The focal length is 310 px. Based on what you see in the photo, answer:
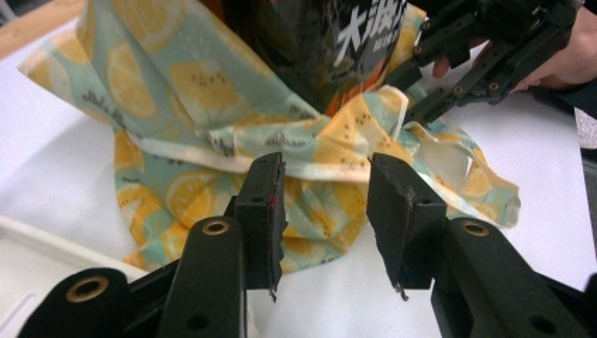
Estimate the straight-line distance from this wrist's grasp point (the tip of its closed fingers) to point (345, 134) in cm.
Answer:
3.4

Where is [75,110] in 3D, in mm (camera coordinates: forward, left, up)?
(251, 184, 49)

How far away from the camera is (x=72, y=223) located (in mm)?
195

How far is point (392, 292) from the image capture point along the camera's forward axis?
184 millimetres

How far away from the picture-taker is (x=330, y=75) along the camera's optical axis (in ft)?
0.44

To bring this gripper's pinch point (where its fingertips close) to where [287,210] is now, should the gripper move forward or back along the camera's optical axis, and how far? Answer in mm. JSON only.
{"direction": "forward", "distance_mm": 48}

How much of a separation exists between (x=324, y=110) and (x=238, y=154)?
45mm

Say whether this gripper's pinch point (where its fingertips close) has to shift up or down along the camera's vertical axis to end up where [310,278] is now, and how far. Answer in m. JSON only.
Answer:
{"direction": "down", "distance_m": 0.060}

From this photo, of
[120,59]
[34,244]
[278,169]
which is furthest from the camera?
[34,244]

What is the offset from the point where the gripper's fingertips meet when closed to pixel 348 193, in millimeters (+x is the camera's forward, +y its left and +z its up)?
(53, -17, -7)

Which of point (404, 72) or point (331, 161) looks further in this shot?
point (404, 72)

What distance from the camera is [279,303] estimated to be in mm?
176

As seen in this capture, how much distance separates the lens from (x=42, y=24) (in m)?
0.34

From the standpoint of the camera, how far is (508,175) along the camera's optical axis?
244 millimetres

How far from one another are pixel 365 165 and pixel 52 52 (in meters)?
0.17

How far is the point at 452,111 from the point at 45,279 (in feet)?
1.09

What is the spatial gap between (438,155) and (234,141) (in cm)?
17.1

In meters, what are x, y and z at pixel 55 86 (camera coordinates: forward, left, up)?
(0.157, 0.126, 0.043)

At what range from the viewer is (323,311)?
17.5 centimetres

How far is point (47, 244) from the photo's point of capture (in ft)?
0.49

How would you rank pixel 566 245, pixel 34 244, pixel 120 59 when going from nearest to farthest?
pixel 120 59, pixel 34 244, pixel 566 245

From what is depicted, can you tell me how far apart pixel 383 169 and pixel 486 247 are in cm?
3.6

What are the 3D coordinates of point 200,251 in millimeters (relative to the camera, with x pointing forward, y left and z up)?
(65, 21, -18)

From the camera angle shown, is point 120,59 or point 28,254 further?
point 28,254

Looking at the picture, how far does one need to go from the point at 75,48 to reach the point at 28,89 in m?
0.16

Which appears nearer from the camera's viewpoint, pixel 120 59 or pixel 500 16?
pixel 120 59

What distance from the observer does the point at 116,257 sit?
0.602 feet
